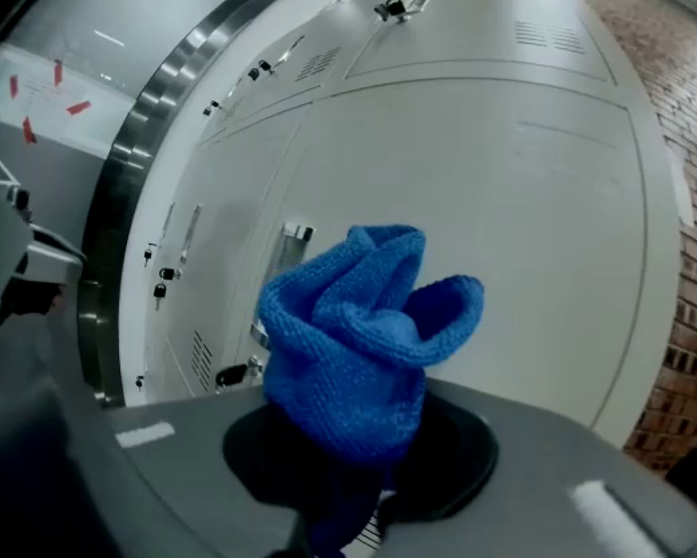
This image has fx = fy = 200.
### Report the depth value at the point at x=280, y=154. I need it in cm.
19.7 centimetres

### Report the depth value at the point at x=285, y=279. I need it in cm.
7.6 centimetres

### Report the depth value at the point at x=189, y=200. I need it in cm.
37.2 centimetres

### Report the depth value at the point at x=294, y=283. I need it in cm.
7.6 centimetres

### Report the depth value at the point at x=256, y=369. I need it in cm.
16.5 centimetres

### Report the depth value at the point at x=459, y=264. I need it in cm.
9.5 centimetres

